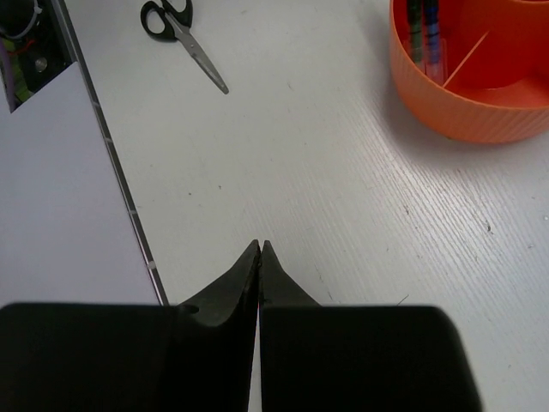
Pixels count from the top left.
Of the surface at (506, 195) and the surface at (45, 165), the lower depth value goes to the surface at (506, 195).
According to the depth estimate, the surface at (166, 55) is 0.379m from the camera.
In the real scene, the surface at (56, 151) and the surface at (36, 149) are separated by 0.036m, point to point.
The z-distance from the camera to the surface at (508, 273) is 0.254m.
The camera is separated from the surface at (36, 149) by 0.429m.
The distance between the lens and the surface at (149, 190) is 0.367m.
